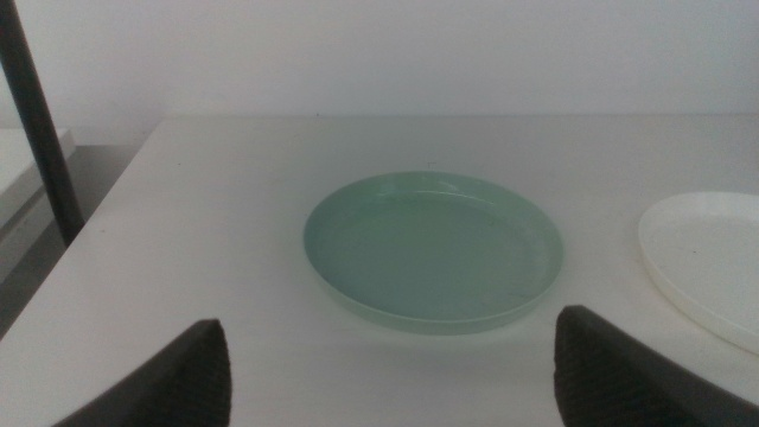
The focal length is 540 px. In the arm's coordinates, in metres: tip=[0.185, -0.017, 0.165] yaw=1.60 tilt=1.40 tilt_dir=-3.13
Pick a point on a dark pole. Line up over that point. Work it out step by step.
Dark pole: at (34, 119)
Going straight down, the gripper lands: below the image
Error right in the image: about -0.236 m
Error up in the image: about 0.266 m
Image right, in the arm's axes = (cos(yaw), sin(yaw)) = (cos(1.60), sin(1.60)) = (-0.029, 1.000)
Image up, in the arm's axes = (-sin(yaw), cos(yaw)) = (-1.000, -0.029)
Move = error right * image right + error up * image up = -0.236 * (-0.029, 1.000) + 0.266 * (-1.000, -0.029) = (-0.259, -0.244) m
Goal = tip + move = (0.185, -0.017) + (-0.259, -0.244) = (-0.074, -0.261) m
Distance to move = sqrt((-0.259)^2 + (-0.244)^2) = 0.356 m
Lined up to begin with (within 0.02 m)? 0.356 >= 0.02, so no
